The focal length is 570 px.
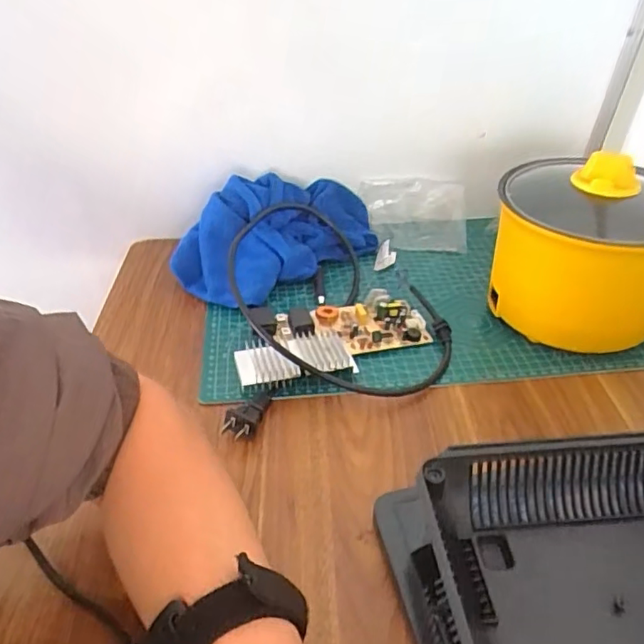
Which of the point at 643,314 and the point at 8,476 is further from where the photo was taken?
the point at 643,314

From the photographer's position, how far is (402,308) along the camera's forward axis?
0.56m

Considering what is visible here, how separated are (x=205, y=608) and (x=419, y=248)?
0.51m

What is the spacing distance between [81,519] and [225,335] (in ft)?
0.71

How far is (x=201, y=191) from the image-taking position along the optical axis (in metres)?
0.78

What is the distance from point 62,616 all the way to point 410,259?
49.4 centimetres

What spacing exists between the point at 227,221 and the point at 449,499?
389mm

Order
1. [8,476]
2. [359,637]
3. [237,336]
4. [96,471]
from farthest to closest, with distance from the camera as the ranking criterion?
[237,336] > [359,637] > [96,471] > [8,476]

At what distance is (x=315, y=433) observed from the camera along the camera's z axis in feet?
1.49

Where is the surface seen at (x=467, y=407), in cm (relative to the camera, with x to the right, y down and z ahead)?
(12.6, 7.4, 48.9)

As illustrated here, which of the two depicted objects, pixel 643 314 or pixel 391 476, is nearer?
pixel 391 476

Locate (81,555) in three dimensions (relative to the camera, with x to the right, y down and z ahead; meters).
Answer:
(-0.157, 0.152, 0.368)

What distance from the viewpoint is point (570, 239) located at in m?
0.46

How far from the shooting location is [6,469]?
248 mm

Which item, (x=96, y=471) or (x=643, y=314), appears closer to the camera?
(x=96, y=471)

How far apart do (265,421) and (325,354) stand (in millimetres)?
80

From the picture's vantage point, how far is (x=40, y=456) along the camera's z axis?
0.836 ft

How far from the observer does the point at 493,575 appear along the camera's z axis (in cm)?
32.7

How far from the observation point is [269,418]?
1.543 feet

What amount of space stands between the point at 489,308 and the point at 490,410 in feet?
0.41

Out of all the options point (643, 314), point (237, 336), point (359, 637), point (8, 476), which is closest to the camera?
point (8, 476)

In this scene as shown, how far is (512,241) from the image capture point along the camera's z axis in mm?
508

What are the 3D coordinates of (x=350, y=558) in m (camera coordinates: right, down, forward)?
(0.019, 0.154, 0.368)
